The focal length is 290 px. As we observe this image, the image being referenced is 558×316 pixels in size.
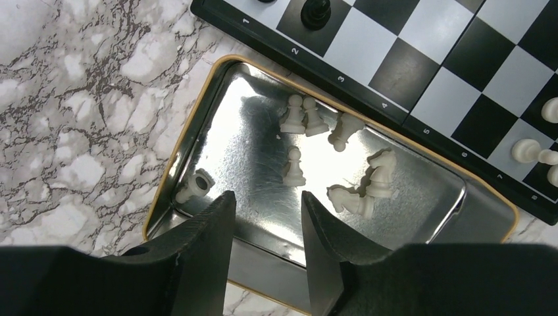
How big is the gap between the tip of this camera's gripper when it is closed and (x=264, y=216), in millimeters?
59

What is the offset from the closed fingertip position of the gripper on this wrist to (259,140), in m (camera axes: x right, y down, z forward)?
(-0.007, -0.033, 0.040)

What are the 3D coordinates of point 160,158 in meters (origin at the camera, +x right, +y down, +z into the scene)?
(-0.082, -0.002, 0.194)

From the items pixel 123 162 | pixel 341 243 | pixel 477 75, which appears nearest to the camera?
pixel 341 243

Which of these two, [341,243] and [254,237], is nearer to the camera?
[341,243]

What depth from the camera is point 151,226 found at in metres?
0.161

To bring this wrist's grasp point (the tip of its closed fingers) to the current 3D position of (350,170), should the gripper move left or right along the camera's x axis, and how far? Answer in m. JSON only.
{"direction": "right", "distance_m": 0.055}

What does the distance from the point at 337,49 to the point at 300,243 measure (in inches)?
5.33

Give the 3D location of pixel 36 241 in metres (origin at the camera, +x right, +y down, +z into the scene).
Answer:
(-0.180, 0.059, 0.208)

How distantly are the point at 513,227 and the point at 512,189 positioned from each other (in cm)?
4.4

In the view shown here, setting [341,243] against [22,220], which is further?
[22,220]

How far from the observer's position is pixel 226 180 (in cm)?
19.6

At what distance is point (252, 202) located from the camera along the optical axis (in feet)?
0.660

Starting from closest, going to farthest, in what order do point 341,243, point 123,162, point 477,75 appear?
point 341,243 → point 477,75 → point 123,162

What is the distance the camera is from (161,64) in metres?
0.177

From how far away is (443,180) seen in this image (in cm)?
20.1

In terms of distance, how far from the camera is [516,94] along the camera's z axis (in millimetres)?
174

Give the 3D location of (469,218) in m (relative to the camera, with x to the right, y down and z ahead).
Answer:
(0.129, 0.040, 0.195)

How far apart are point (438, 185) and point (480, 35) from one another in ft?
0.324

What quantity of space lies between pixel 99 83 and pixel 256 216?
0.440ft

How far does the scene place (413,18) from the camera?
160 millimetres

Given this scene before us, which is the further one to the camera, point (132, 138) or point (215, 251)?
point (132, 138)

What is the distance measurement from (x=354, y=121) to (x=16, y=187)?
0.768ft

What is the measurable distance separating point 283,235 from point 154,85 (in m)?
0.134

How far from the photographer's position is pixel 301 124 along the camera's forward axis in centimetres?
18.0

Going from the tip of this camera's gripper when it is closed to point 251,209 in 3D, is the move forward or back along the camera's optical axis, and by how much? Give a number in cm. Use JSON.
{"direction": "forward", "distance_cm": 5.3}

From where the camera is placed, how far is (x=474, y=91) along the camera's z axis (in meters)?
0.172
